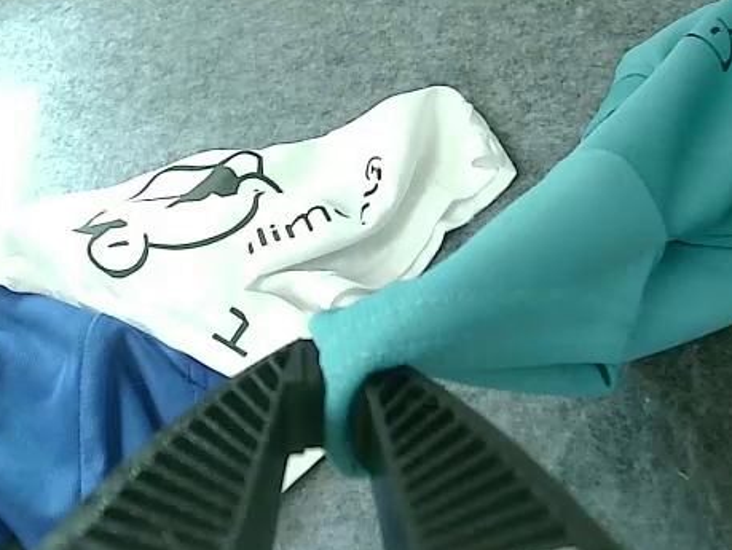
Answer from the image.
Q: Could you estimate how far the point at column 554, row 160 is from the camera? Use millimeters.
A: 318mm
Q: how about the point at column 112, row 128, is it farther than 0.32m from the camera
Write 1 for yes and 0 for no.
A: 1
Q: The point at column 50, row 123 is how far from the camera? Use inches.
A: 17.3in
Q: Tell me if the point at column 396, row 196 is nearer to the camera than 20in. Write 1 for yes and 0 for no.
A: 1
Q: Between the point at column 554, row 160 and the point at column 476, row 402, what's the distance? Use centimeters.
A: 11.5cm
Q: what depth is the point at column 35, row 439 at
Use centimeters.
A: 26.8cm
